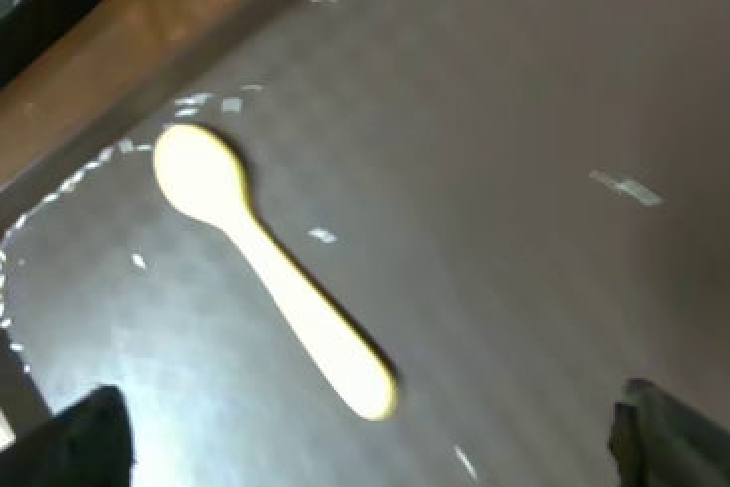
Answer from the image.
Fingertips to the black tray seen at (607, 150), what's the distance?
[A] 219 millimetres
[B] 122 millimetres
A
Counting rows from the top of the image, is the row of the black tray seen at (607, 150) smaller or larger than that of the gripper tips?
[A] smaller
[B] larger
A
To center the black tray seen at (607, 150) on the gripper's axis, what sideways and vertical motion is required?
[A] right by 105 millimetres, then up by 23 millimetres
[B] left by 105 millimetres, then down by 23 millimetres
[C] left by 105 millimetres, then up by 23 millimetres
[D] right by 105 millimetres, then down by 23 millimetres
D
